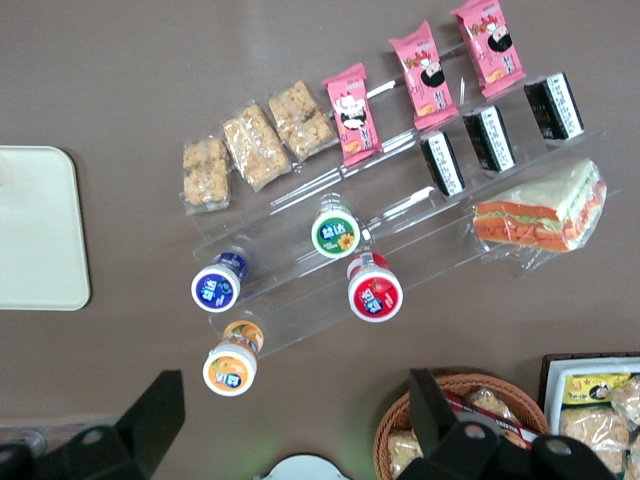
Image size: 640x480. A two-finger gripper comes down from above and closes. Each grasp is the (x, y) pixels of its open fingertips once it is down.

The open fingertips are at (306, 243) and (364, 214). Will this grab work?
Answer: Yes

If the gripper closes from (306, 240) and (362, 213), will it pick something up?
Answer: Yes

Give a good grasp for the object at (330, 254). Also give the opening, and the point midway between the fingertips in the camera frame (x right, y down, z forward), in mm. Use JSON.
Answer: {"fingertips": [[305, 249], [370, 218]], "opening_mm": 87, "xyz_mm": [16, -8, 470]}

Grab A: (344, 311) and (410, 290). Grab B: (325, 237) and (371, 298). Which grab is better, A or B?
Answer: A

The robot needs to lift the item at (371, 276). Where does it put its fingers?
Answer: [[339, 298], [406, 277]]

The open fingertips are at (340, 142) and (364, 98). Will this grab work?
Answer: No

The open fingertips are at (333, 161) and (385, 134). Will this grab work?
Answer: Yes

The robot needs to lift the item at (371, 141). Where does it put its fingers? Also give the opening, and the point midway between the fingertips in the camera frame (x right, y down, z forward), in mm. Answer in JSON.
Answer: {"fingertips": [[329, 127], [375, 113]], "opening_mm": 67, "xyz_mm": [39, -168, 539]}

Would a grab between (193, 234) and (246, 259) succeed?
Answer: No

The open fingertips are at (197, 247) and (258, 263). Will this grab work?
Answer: No

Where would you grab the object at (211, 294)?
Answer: [[197, 263], [245, 301]]

